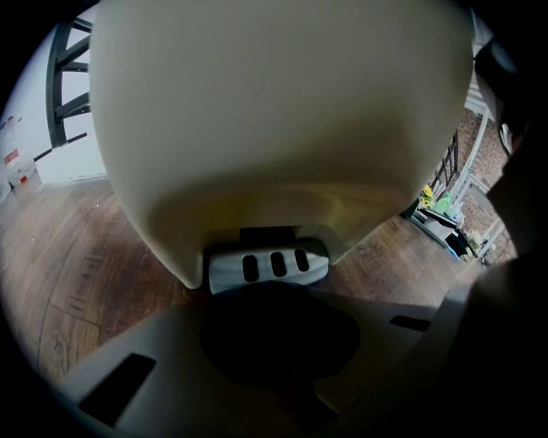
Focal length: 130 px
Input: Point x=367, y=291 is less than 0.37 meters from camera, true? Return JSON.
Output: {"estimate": true}
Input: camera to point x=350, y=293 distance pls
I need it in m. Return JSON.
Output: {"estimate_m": 0.150}
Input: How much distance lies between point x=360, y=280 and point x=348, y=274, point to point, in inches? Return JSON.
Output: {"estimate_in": 0.9}
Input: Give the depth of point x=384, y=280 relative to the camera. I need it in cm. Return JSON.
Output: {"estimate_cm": 17.3}
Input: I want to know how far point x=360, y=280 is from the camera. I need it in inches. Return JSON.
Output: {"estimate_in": 6.5}
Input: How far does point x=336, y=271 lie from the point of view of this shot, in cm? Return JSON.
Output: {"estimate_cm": 16.9}
